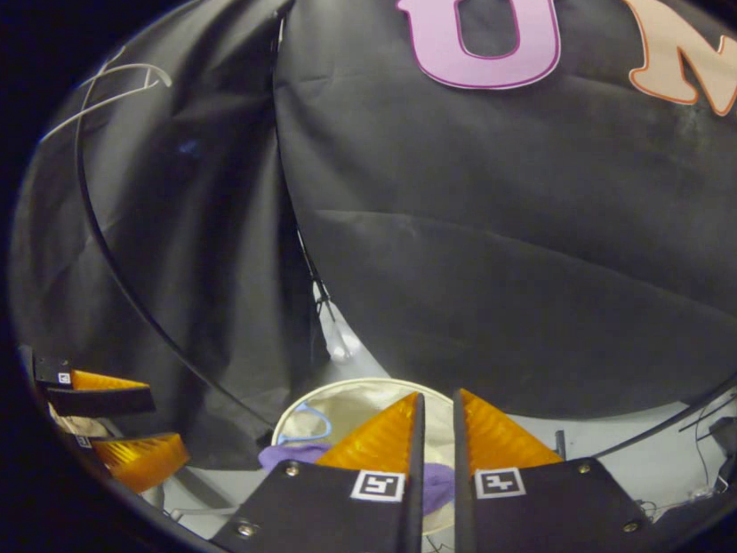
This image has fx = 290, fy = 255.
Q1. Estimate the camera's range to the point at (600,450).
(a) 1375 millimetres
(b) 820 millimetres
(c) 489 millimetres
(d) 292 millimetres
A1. (c) 489 millimetres

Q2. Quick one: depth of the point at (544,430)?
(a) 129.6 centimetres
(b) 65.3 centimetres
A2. (b) 65.3 centimetres

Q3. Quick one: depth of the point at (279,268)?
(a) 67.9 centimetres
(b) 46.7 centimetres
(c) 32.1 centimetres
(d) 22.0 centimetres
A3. (a) 67.9 centimetres

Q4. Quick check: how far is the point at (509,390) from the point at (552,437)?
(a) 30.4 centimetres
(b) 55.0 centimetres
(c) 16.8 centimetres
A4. (a) 30.4 centimetres

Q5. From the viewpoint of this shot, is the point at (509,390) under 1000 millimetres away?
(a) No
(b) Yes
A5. (b) Yes

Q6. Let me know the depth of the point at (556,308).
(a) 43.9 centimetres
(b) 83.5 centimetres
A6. (a) 43.9 centimetres

